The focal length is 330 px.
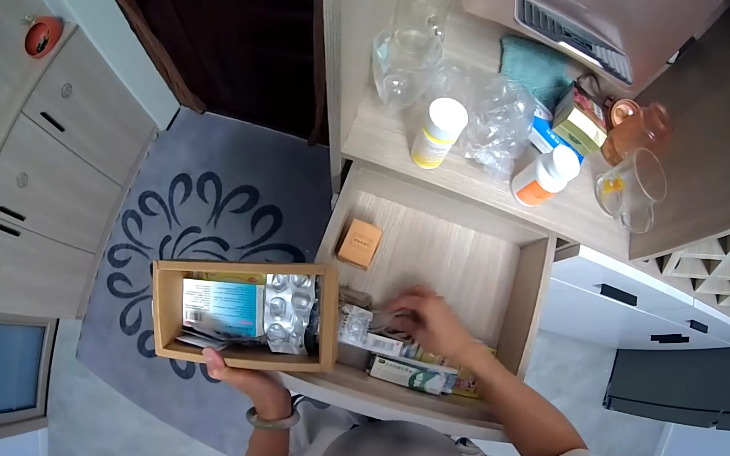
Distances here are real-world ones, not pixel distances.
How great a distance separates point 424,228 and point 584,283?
337 mm

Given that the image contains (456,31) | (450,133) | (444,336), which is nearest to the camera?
(450,133)

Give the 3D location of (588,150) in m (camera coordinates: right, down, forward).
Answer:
(0.335, -0.113, 0.404)

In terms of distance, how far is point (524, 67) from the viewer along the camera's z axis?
0.486 meters

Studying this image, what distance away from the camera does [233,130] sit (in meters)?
1.472

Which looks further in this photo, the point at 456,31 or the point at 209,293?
the point at 456,31

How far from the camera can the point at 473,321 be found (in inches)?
20.97

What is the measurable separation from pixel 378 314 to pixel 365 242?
0.112 metres

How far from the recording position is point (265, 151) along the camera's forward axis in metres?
1.448

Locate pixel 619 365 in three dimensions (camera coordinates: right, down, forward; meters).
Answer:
(1.401, 0.767, 1.311)

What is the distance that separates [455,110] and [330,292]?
0.767 ft

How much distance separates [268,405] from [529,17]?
570 millimetres

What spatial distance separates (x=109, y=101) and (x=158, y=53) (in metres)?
0.303

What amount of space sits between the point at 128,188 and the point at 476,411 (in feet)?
5.831

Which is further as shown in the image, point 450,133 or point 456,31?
point 456,31

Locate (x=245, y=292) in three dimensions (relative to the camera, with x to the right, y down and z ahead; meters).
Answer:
(-0.138, 0.075, 0.362)

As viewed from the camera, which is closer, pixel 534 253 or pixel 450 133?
pixel 450 133

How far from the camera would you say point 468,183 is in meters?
0.440

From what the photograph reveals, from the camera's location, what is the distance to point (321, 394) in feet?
1.222

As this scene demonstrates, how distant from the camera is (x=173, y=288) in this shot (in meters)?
0.348

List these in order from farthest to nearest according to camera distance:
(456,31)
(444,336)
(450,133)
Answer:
(456,31), (444,336), (450,133)

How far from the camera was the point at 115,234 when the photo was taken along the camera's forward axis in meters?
1.341

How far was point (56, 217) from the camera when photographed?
967mm
